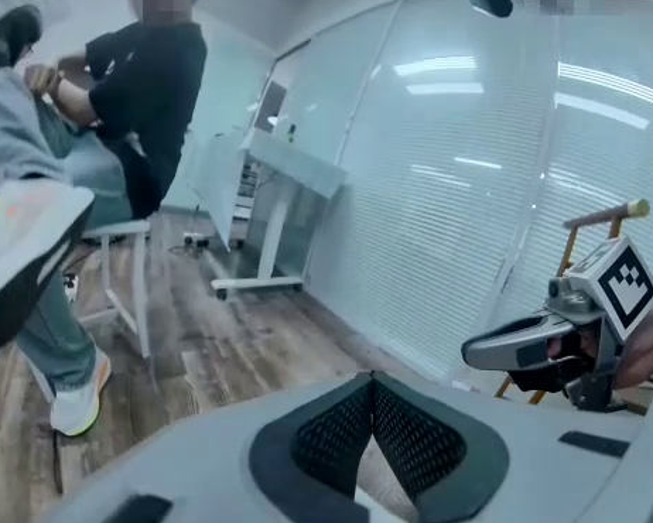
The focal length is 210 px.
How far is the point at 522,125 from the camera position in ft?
1.816

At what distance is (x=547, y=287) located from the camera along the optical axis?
0.513 m

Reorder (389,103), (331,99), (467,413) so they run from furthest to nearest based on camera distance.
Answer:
(331,99) > (389,103) > (467,413)

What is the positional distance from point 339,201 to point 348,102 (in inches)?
27.48

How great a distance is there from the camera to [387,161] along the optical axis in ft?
3.346

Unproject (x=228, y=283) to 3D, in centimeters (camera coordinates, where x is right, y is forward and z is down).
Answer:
(-51.0, 108.3, 11.0)

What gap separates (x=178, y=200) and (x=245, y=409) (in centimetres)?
301.2

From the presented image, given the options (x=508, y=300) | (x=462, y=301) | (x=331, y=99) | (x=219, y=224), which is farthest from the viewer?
(x=331, y=99)

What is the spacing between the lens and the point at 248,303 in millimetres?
1097

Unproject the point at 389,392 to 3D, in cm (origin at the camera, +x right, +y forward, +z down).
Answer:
(2.7, 8.5, 6.0)

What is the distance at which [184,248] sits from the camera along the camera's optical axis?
1541mm

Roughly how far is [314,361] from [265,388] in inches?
9.31

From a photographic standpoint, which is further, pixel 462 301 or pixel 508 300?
pixel 462 301

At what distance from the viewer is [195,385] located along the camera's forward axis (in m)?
0.557

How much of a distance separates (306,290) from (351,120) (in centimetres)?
113.5

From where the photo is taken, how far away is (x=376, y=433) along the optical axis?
0.089 meters

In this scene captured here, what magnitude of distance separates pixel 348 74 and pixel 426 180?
1.088 meters

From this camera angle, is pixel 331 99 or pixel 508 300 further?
pixel 331 99

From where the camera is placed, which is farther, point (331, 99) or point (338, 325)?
point (331, 99)

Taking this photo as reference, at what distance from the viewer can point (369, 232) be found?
3.591ft

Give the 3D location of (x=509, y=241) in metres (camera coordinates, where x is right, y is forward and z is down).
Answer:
(0.671, 0.617, -0.083)

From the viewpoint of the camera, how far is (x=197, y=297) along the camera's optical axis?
39.36 inches

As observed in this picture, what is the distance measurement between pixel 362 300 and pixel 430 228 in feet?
1.672
